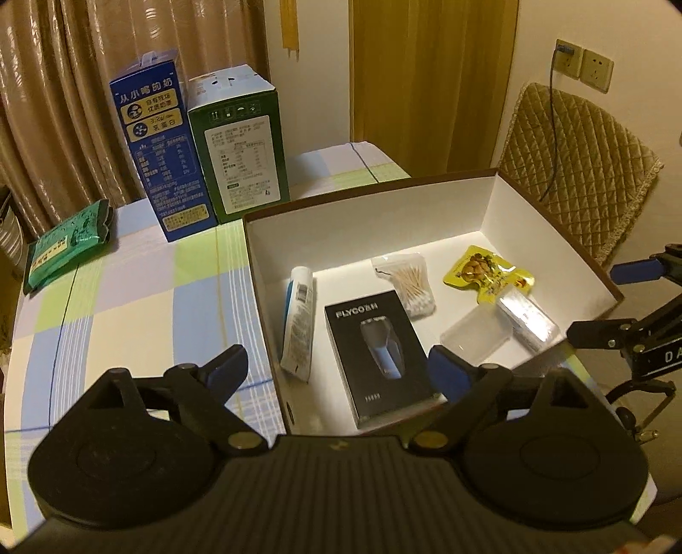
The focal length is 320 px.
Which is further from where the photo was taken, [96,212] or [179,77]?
[96,212]

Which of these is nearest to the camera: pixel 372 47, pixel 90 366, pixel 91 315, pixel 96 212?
pixel 90 366

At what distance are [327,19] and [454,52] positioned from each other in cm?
30.3

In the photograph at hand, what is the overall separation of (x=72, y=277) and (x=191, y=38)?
1.062 meters

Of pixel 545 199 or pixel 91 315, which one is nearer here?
pixel 91 315

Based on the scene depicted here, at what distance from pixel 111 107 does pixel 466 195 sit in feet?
4.391

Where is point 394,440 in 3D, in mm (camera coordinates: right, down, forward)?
(12, 36, 61)

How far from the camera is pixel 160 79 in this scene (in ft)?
0.962

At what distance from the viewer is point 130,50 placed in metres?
0.834

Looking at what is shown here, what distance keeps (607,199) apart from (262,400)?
0.763 meters

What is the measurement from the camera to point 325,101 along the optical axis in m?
0.725

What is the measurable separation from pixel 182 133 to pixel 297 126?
30.53 inches

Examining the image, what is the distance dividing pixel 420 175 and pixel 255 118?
21.63 inches

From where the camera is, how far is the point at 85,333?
346 millimetres

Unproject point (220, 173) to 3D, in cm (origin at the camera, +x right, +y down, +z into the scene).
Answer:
(-17.2, -14.5, 42.5)

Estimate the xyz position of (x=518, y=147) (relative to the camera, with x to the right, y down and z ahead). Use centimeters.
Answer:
(47.9, -33.5, 70.1)

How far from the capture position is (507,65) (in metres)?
0.652

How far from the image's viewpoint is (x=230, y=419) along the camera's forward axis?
6.8cm

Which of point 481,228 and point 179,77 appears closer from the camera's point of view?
point 179,77

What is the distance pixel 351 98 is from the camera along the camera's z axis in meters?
0.597

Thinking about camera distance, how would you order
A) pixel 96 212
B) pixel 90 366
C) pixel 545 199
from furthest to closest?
pixel 545 199 → pixel 96 212 → pixel 90 366

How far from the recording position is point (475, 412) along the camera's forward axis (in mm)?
70

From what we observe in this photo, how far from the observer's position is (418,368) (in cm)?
27.5
